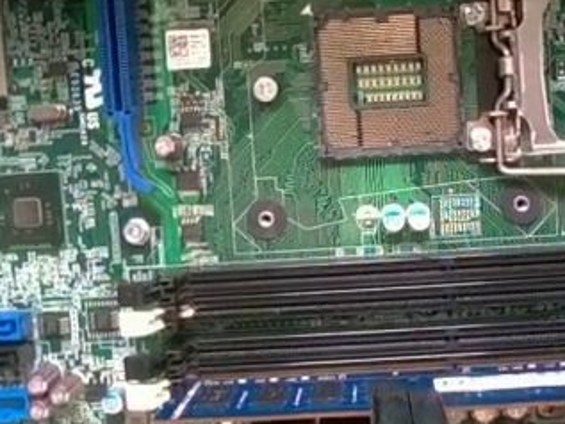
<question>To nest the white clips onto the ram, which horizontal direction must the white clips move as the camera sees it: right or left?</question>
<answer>right</answer>
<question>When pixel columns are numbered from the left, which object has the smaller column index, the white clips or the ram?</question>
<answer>the white clips</answer>
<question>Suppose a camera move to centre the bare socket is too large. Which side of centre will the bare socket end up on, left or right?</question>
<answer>left</answer>
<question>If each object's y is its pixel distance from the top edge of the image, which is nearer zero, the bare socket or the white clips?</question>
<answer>the bare socket</answer>
